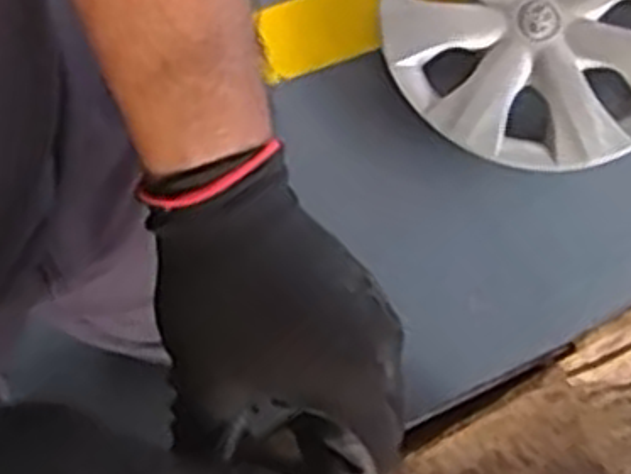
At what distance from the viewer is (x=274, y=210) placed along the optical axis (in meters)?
0.415

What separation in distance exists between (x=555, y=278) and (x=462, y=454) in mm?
933

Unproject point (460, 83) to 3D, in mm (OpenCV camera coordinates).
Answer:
(186, -199, 1459)

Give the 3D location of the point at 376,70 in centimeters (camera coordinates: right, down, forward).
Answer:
(7.6, -21.9, 145.7)

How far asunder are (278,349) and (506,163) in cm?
105.4

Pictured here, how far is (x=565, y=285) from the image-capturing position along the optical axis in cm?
140.6

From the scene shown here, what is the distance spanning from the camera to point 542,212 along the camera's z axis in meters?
1.420

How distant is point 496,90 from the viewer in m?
1.461

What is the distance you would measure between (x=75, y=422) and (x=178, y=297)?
64 mm

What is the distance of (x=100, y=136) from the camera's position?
603 mm

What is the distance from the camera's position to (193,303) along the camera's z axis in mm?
414

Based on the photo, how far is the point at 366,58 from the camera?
1462 mm

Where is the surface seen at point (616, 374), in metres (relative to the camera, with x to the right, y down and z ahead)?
(0.138, 0.064, 0.522)

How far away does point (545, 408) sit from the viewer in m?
0.515

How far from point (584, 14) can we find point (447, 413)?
1.156m

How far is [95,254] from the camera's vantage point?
2.104ft
